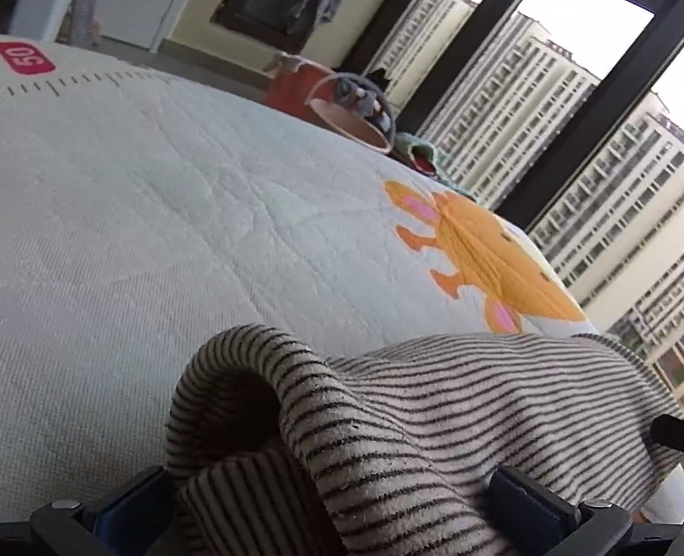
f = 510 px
Operator: When you look at this photo, can you tell me which of the two, the point at column 256, row 216 or the printed play mat at column 52, row 227, is positioned farther away from the camera that took it?
(A) the printed play mat at column 52, row 227 (B) the point at column 256, row 216
Robot: (B)
Operator: please estimate depth for the point at column 221, row 63
(A) 428.9 centimetres (B) 211.5 centimetres
Robot: (B)
Operator: Say the depth of the point at column 557, row 52.
(A) 135.5 centimetres (B) 268.3 centimetres
Robot: (A)
Operator: Assess if the point at column 653, row 42 is at a larger distance from the camera than the point at column 241, row 65.
(A) No (B) Yes
Robot: (A)
Operator: I'd like to know the distance between the point at column 289, row 89 and the printed play mat at column 52, row 227.
(A) 91.3 centimetres (B) 156.5 centimetres
Robot: (B)
Operator: If I drew a straight line from the point at column 557, row 52 to the point at column 663, row 151, how long would it be?
(A) 50.7 centimetres (B) 103.9 centimetres
Robot: (A)
Operator: Less than 200 centimetres between the lens and the point at column 663, row 151?
(A) No (B) Yes
Robot: (B)
Operator: distance from camera to the point at column 289, row 89?
(A) 163.6 centimetres (B) 250.2 centimetres
Robot: (A)
